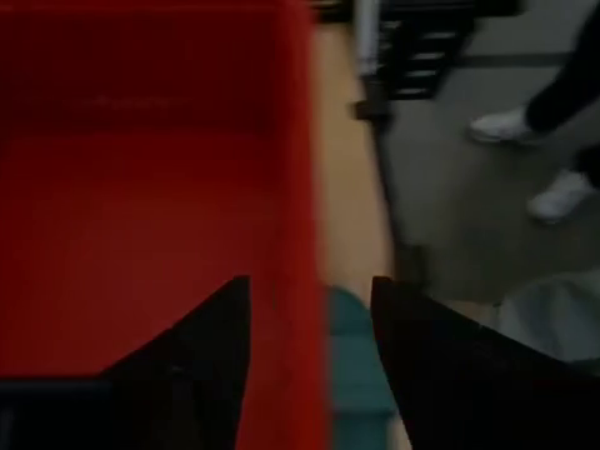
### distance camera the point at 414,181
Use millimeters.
1475

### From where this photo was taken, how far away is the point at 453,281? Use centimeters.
132.0

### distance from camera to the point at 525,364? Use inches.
2.5

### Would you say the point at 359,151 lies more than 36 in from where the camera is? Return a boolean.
False

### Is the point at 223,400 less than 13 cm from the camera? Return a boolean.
True

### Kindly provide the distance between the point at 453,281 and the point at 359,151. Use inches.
35.1

